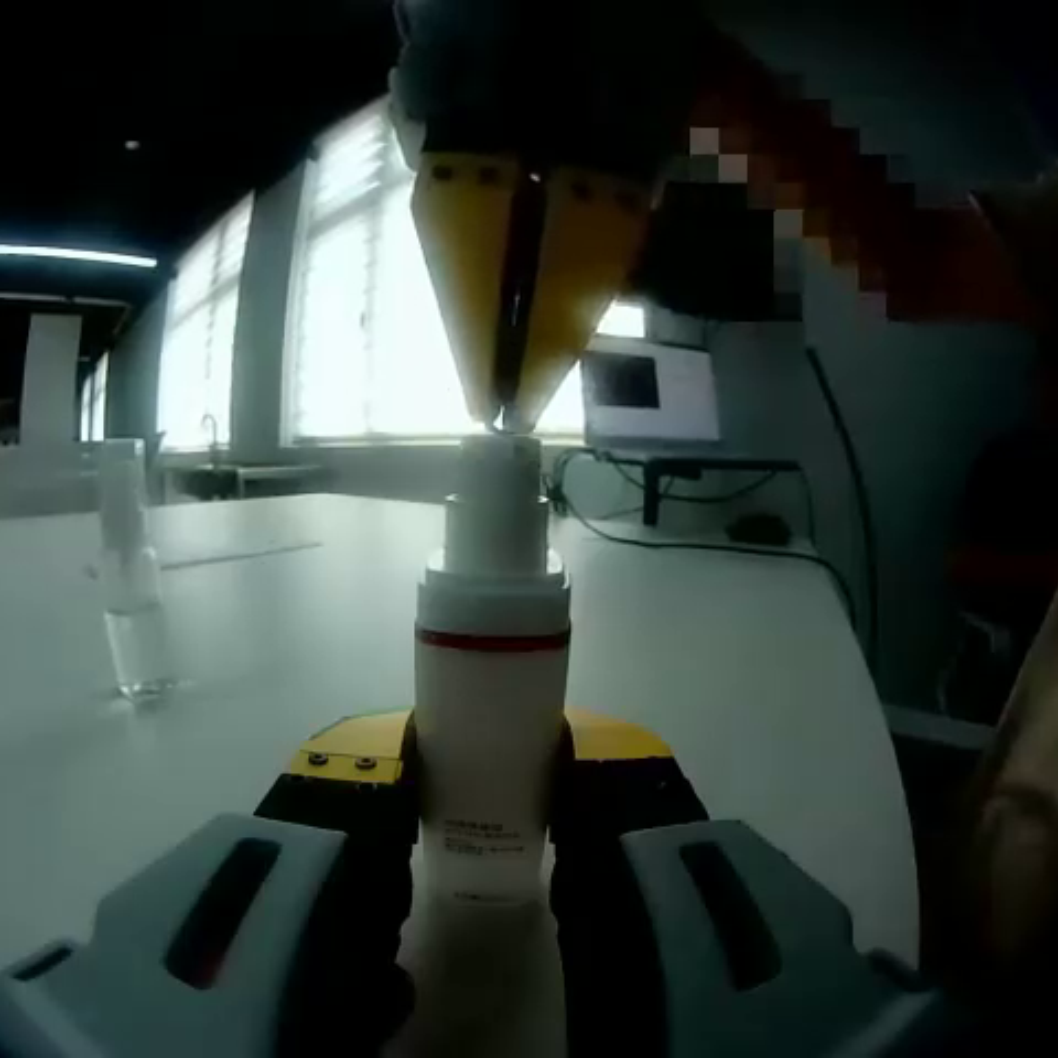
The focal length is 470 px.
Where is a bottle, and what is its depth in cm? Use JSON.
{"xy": [497, 594], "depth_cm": 8.0}
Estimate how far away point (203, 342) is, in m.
2.58
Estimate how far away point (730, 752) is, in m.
0.14
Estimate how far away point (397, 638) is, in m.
0.28
